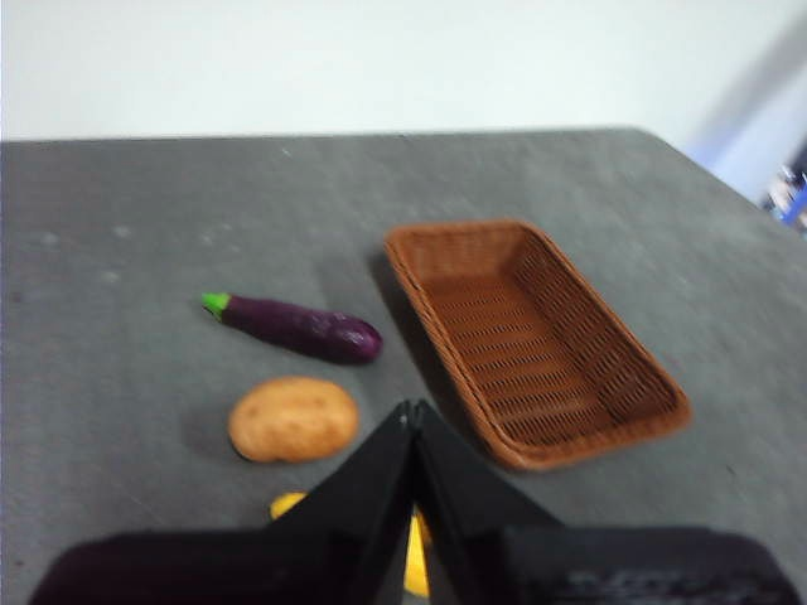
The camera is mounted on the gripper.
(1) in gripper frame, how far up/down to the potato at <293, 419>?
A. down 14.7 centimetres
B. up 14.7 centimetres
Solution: A
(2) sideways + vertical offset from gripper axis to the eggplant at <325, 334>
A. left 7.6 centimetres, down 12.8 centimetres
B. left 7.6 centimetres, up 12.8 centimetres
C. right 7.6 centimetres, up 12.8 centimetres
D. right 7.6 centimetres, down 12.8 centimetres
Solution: A
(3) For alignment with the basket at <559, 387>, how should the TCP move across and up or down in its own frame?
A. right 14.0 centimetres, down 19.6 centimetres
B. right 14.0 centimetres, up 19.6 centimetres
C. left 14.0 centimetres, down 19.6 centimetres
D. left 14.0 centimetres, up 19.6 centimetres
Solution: A
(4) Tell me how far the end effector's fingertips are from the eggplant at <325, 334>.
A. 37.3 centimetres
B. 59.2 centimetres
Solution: A
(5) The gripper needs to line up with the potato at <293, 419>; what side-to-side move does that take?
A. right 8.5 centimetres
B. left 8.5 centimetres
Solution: B
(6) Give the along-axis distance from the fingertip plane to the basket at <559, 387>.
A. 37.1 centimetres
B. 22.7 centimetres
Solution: A
